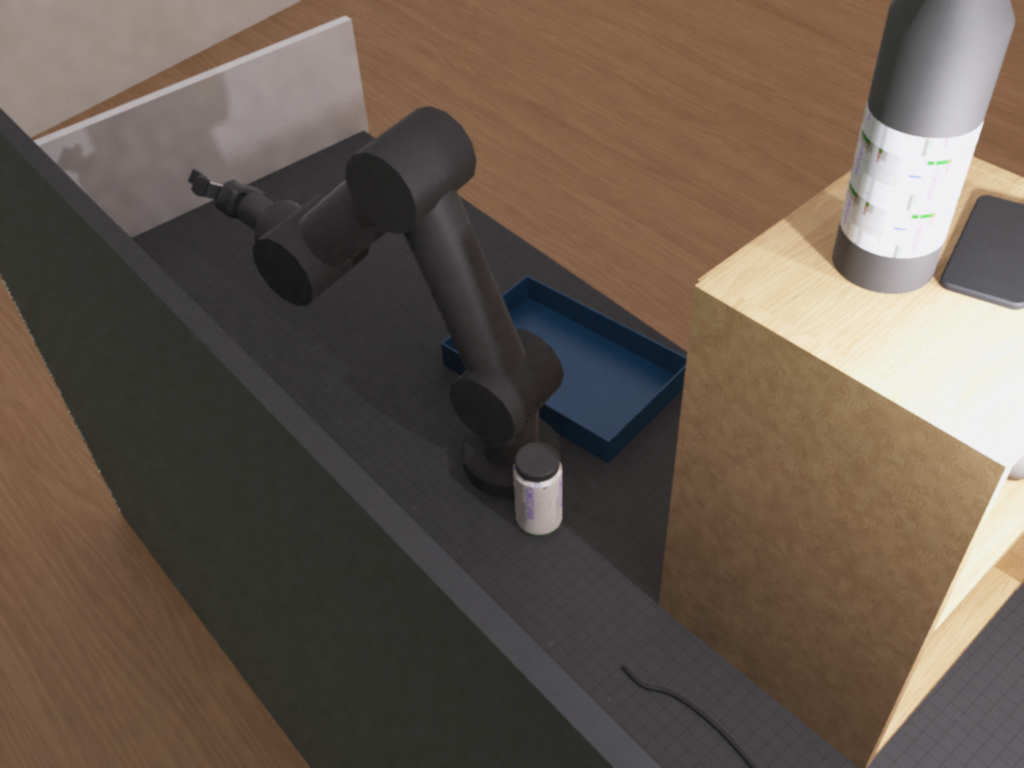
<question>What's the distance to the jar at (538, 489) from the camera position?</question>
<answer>about 1.29 m</answer>
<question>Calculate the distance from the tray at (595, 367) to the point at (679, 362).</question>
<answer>about 0.13 m</answer>
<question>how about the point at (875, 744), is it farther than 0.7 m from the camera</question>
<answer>yes</answer>
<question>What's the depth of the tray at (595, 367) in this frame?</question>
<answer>about 1.57 m</answer>
